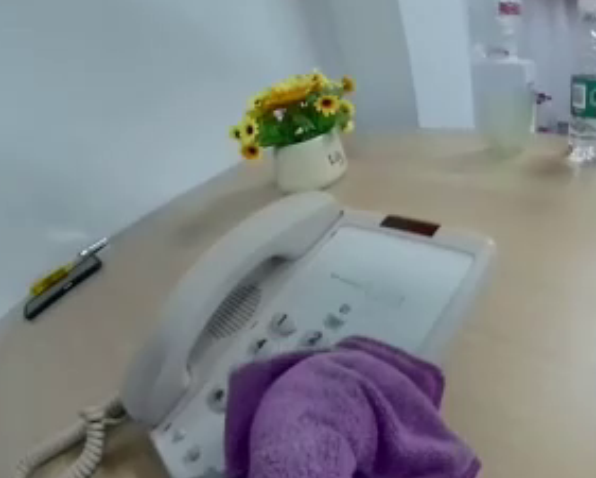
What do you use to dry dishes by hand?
A dish towel
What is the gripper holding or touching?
A purple cloth
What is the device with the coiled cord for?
Making and receiving calls
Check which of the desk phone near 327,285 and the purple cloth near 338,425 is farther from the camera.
the desk phone
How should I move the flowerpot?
Grip it gently by the white pot, keeping clear of the flowers, and keep it upright.
